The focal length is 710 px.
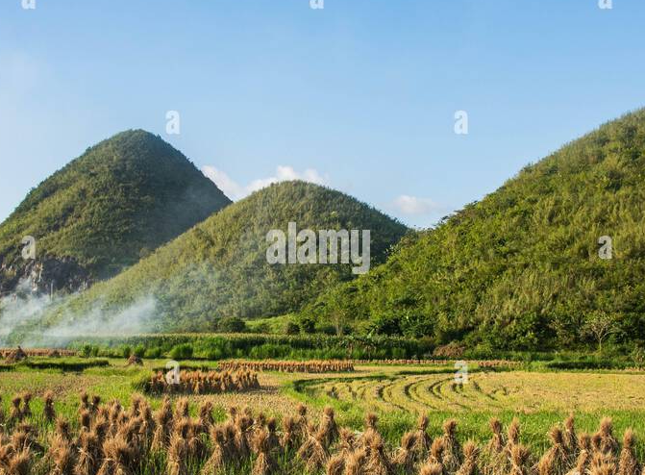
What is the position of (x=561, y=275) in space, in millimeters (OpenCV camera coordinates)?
(17517, 2862, 52297)

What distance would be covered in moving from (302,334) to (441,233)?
27670mm

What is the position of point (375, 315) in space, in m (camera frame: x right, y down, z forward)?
(3.95, 5.94, 53.19)

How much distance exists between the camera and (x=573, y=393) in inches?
912

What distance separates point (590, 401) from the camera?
2116cm

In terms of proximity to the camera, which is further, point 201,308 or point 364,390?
point 201,308

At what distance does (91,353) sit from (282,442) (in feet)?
113

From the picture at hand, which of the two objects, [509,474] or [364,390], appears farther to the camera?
[364,390]

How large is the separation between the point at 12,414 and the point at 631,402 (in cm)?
1709

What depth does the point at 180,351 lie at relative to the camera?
41.1 meters

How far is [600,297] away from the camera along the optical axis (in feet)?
153

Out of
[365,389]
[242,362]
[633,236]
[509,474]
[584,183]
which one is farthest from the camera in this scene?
[584,183]

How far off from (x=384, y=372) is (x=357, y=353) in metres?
9.78

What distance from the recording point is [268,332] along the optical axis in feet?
180

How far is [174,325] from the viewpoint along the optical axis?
7223 centimetres

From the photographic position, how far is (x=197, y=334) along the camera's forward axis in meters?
51.6

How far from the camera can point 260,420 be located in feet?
43.0

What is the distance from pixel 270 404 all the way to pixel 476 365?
63.7ft

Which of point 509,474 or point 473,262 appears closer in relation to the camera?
point 509,474

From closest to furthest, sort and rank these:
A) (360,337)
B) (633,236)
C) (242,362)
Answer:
(242,362) < (360,337) < (633,236)

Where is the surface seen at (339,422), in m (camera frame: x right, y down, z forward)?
(0.41, 4.44, 16.78)

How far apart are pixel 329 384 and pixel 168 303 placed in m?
54.4

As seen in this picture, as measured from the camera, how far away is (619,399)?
21498 mm
